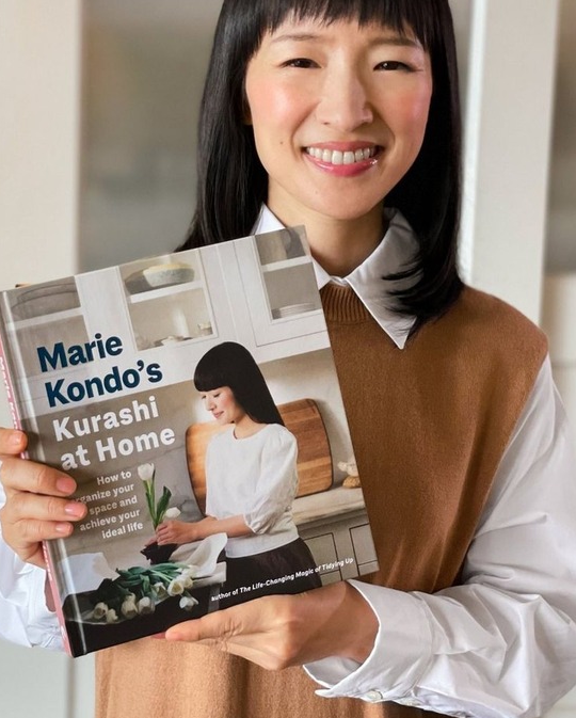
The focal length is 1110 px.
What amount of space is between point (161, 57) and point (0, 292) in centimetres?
106

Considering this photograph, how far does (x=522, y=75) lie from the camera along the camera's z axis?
181 centimetres

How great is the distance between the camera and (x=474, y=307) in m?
1.02

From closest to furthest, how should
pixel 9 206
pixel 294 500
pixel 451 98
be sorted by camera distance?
1. pixel 294 500
2. pixel 451 98
3. pixel 9 206

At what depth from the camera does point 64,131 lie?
5.46 feet

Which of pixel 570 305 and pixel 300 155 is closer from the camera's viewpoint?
pixel 300 155

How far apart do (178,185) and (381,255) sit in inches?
33.1

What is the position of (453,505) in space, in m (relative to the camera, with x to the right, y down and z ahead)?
(0.14, 0.12, 0.96)

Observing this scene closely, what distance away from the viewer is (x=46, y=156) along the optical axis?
166cm

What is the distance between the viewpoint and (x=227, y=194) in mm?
1000

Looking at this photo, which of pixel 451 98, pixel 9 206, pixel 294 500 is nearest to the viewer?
pixel 294 500

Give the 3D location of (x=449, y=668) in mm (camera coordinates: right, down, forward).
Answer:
(130, 248, 900)

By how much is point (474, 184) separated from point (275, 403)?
1134 millimetres

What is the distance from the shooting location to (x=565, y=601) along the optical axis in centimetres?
98

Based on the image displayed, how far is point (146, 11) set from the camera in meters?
1.69

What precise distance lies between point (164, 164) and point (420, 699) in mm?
1060

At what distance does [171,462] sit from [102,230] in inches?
40.5

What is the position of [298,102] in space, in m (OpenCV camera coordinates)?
(0.01, -0.20, 0.86)

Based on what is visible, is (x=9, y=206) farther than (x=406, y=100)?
Yes

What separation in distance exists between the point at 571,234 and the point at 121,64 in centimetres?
83

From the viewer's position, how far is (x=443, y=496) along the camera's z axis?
0.96 meters

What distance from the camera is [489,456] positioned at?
0.97 m
